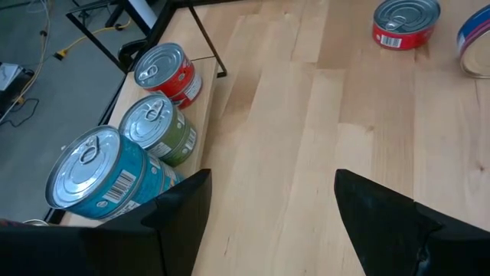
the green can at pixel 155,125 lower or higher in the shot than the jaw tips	higher
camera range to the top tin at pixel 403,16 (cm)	36.9
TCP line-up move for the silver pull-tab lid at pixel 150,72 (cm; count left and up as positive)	15.5, 2.4
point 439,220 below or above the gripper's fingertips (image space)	below
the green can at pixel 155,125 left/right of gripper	left
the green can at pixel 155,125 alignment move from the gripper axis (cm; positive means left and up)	12.6, -3.4
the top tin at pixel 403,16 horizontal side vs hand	right
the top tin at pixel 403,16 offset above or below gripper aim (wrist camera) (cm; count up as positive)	10.4
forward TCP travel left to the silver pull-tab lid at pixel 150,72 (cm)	28.3
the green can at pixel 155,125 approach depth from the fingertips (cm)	20.3
